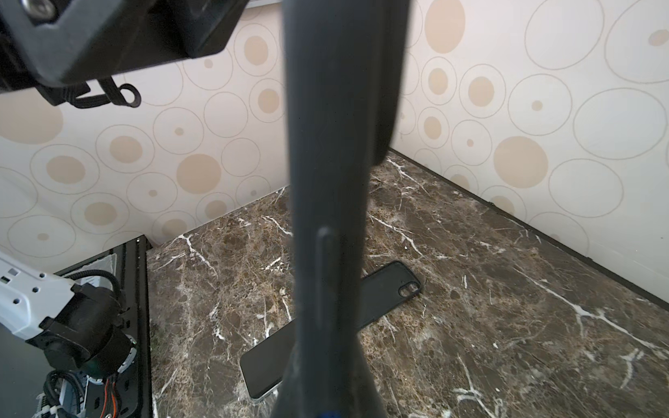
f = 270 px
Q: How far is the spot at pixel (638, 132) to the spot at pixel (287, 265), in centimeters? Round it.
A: about 60 centimetres
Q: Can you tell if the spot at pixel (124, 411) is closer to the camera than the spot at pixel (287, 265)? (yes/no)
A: yes
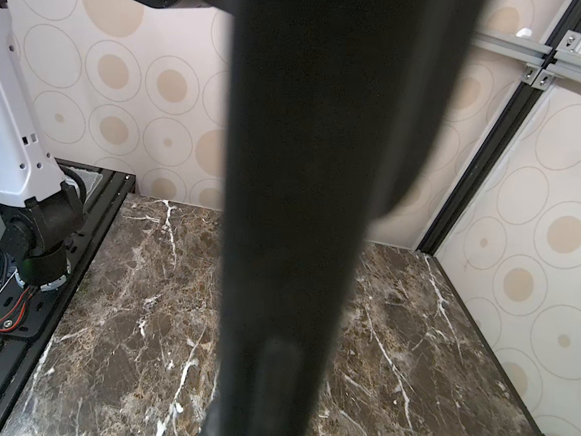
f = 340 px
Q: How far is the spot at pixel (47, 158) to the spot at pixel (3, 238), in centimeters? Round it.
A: about 12 centimetres
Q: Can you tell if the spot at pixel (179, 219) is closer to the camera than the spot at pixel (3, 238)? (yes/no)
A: no
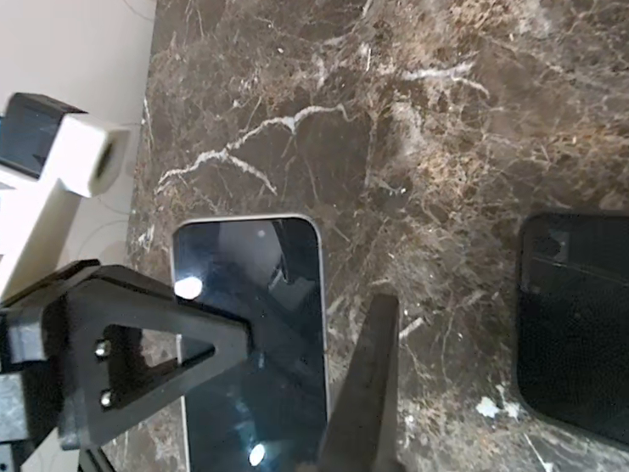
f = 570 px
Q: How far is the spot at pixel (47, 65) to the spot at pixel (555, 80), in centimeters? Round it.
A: about 59 centimetres
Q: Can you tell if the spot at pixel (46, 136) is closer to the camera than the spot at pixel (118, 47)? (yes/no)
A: yes
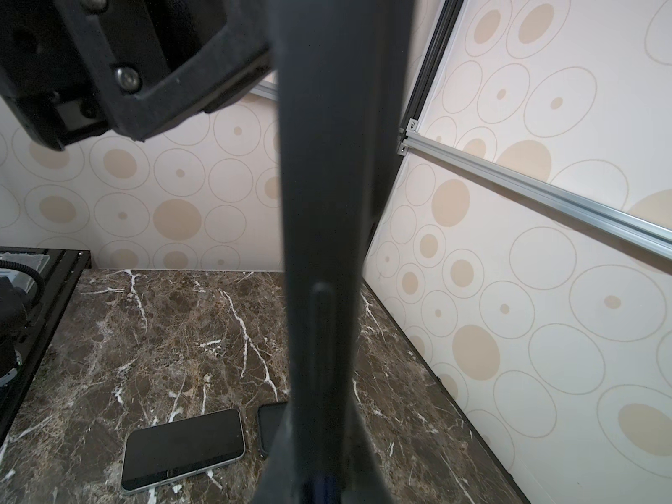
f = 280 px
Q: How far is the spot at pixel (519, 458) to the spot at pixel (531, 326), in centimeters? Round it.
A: about 22 centimetres
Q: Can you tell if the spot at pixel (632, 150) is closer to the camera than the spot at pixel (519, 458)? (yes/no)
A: yes
